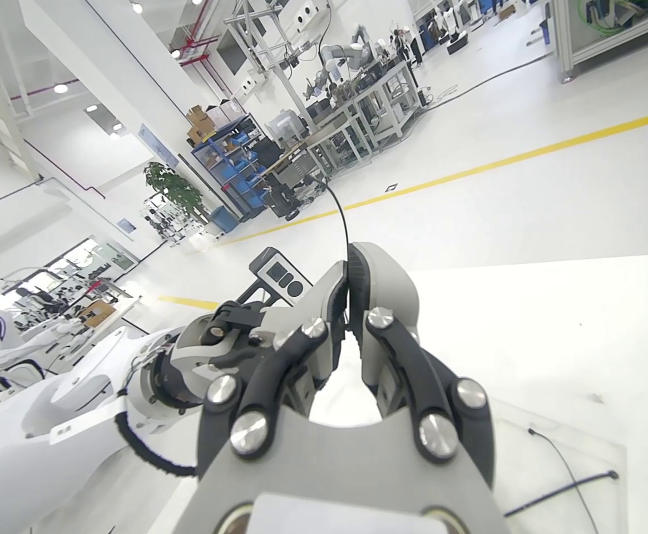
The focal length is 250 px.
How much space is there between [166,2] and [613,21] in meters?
6.45

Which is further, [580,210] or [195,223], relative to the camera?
[195,223]

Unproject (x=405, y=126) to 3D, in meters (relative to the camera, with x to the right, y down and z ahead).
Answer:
(1.258, -2.171, 3.607)

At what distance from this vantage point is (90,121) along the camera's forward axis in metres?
5.40

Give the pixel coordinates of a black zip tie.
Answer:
(345, 225)

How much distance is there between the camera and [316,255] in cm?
241.2

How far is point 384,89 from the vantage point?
3.15 meters

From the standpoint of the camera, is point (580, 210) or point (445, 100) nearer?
point (580, 210)

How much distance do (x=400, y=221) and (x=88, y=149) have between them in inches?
266.02

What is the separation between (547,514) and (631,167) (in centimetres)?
174.9

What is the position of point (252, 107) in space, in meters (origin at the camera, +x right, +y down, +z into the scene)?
(-1.431, -3.289, 5.098)

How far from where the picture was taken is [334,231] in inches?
102.37

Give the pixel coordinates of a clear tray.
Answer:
(609, 457)

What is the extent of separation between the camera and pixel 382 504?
5.0 cm

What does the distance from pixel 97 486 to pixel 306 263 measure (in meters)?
2.10

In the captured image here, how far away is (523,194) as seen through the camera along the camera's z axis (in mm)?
1374

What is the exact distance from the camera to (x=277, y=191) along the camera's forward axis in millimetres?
3843

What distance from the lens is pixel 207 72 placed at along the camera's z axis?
5.51 meters

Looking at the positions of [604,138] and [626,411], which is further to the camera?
[604,138]
